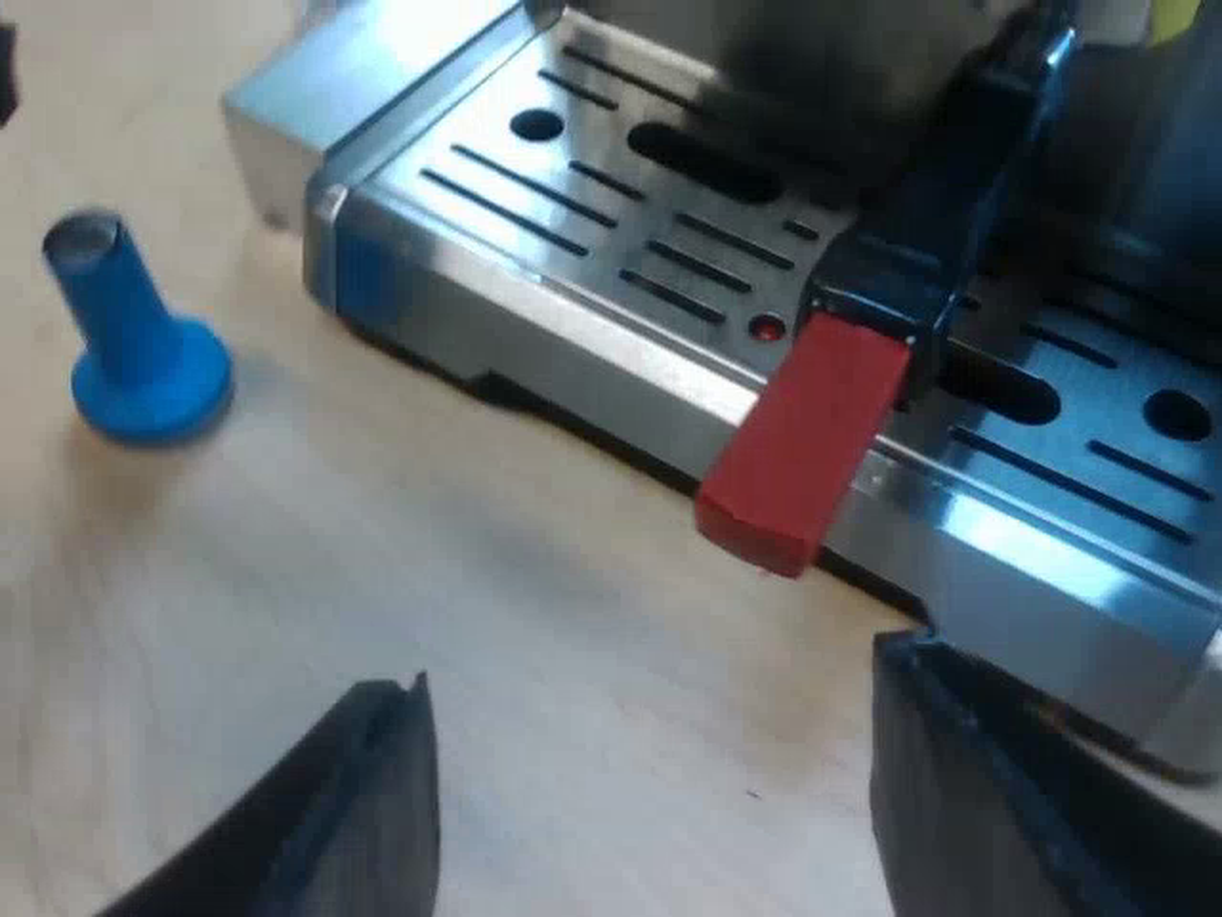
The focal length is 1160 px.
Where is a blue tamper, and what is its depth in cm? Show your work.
Pixel: (138, 344)
Opposite edges: (42, 243), (199, 435)
Span in pixels = √((199 - 42)² + (435 - 243)²) = 248 px
Real span ≈ 7.6 cm
Depth = focal length · real span / span in pixels = 1160 · 7.6 / 248 = 35.5 cm
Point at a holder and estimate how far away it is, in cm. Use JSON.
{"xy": [898, 287], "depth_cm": 21.0}
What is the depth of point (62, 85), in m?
0.502
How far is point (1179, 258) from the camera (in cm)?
35.9
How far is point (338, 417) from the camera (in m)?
0.397
